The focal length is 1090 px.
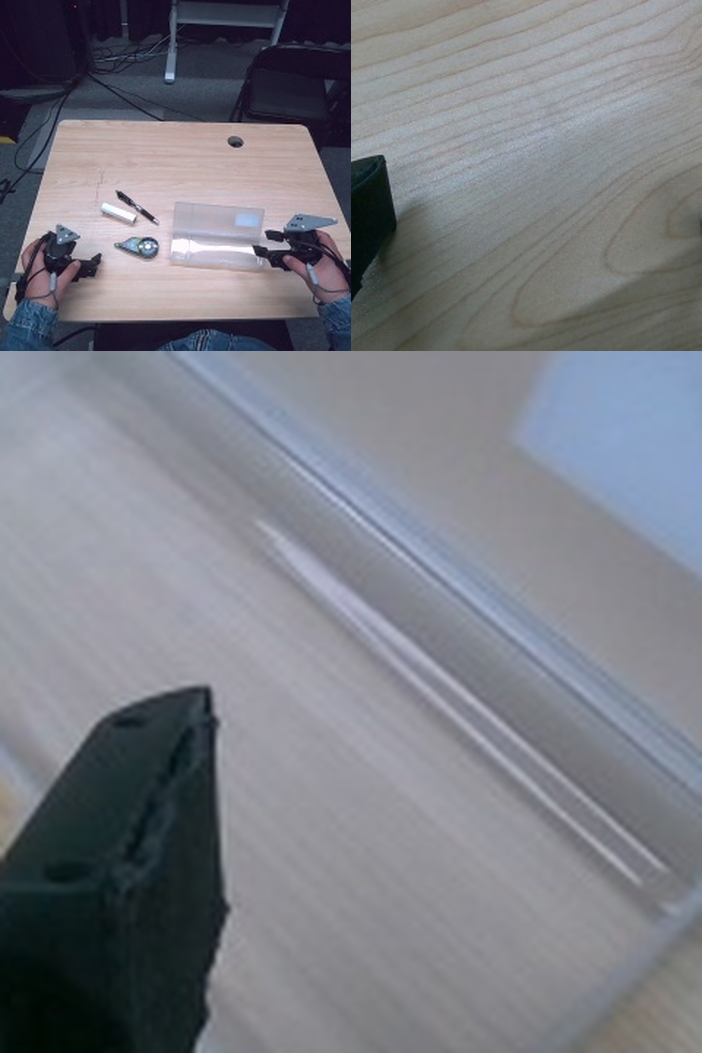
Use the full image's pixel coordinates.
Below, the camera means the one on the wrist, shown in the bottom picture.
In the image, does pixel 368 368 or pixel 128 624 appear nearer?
pixel 128 624

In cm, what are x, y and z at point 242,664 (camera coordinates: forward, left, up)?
(18.9, 1.8, 0.7)

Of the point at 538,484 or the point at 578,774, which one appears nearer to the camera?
the point at 578,774

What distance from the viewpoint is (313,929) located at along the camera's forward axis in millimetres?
164

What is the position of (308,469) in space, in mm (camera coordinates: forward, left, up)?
(211, 8, 45)

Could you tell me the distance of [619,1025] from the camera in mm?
151

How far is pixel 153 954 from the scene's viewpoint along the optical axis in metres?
0.075

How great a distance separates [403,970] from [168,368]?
13.7cm

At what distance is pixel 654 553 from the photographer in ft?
0.631

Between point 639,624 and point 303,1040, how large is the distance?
0.089 metres

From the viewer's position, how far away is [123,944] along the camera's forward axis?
0.224 feet

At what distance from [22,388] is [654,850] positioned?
0.159 meters

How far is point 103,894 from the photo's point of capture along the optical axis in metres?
0.067

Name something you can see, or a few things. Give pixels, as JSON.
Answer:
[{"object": "clear plastic case", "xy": [333, 588]}]

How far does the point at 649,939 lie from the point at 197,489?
118 mm

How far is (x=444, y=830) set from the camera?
17.0 centimetres

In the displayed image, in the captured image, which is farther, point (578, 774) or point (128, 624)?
point (128, 624)

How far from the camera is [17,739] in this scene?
0.612 ft
